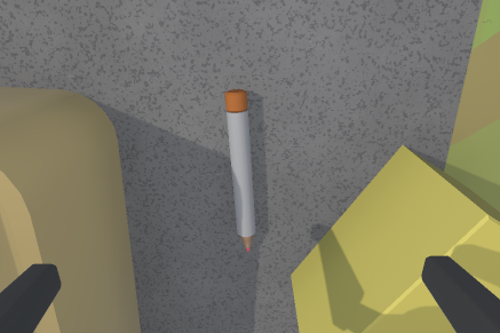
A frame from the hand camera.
Query: Along the approach direction, how far is the pen past the fingertips? Round it.
Result: 8 centimetres
Query: Current distance from fingertips to the block at <382, 293>? Round it.
Result: 7 centimetres
Query: which way to nudge the arm for the bin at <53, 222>, left or right
Result: left
